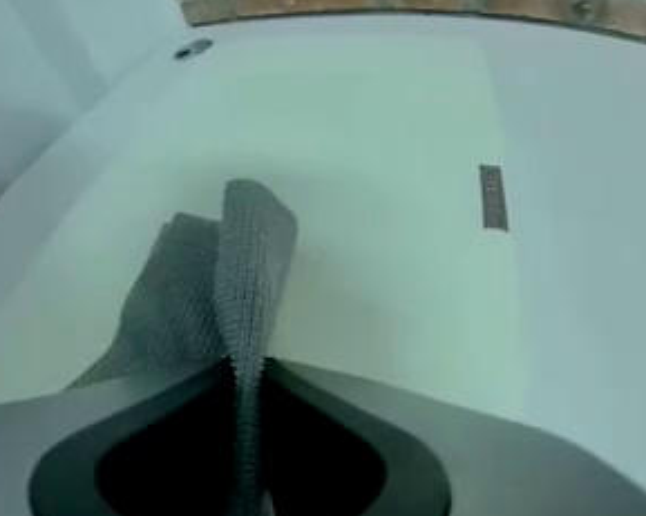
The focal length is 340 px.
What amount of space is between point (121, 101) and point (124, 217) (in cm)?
24.3

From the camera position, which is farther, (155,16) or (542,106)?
(155,16)

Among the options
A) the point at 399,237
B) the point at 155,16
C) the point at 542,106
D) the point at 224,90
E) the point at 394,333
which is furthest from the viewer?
the point at 155,16

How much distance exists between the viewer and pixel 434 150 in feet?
0.813

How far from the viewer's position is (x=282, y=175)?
25.4 centimetres

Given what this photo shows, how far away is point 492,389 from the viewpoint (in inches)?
6.37

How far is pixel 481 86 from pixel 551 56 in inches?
4.36

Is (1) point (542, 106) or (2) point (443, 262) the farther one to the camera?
(1) point (542, 106)

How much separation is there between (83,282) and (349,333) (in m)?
0.201

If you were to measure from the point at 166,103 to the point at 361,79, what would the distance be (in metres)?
0.233

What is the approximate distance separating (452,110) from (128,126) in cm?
35.2

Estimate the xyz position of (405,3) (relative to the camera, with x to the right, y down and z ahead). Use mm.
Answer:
(123, -325, 366)

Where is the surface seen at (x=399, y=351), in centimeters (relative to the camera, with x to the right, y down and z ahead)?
(4.0, 4.9, 17.6)

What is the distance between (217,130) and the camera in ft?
0.981

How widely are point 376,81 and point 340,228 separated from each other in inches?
7.14

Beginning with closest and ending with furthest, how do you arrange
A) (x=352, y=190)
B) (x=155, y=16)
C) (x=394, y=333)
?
(x=394, y=333) → (x=352, y=190) → (x=155, y=16)

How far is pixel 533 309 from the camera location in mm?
178

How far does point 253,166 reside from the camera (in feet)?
0.868

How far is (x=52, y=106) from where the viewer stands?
13.54 inches

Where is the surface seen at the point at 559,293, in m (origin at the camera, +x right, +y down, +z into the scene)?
(0.134, 0.023, 0.179)

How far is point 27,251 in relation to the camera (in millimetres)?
246

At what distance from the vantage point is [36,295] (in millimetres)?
217

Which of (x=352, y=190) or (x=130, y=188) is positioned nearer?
(x=352, y=190)
